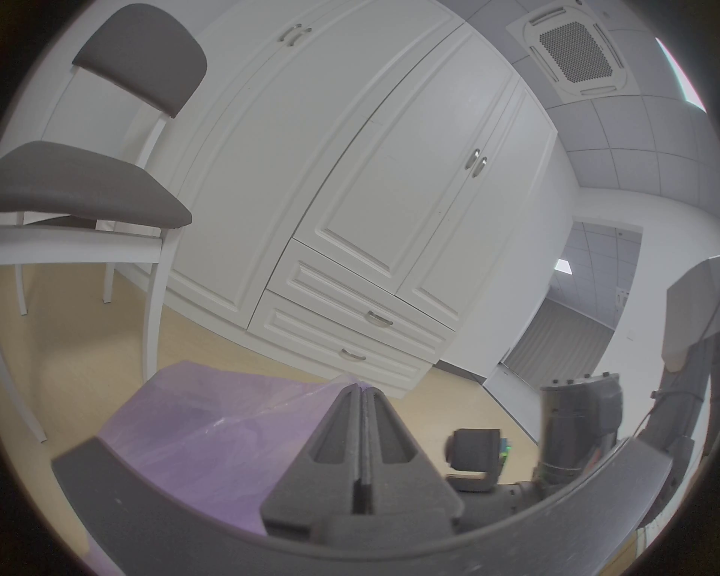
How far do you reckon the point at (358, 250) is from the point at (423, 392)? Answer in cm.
About 101.8 centimeters, straight-line.

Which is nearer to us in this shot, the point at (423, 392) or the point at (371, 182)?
The point at (371, 182) sits closer.

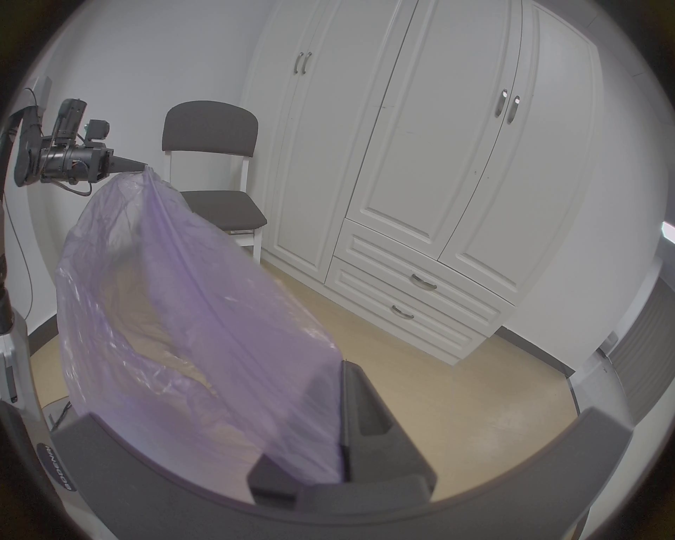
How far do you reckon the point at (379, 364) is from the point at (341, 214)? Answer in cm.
About 64.9 centimeters, straight-line.

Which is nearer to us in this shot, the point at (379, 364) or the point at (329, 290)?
The point at (379, 364) sits closer.

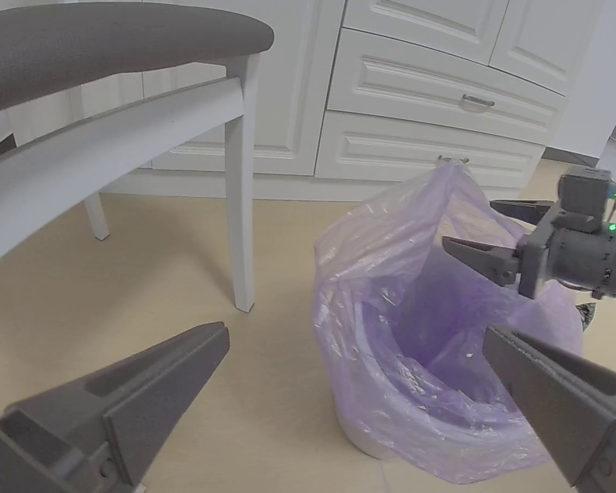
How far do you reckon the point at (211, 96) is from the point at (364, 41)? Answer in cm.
About 43.7 centimeters, straight-line.

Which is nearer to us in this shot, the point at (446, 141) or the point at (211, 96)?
The point at (211, 96) sits closer.

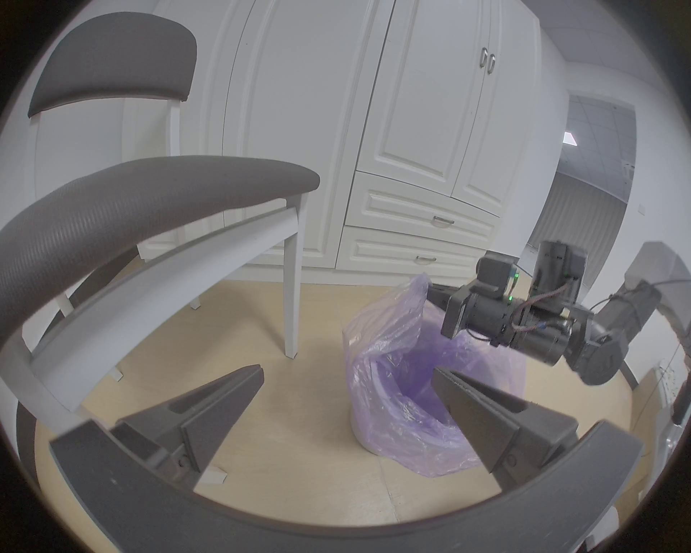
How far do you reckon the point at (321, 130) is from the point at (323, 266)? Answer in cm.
About 46.3 centimeters, straight-line.

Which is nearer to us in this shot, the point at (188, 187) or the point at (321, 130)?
The point at (188, 187) sits closer.

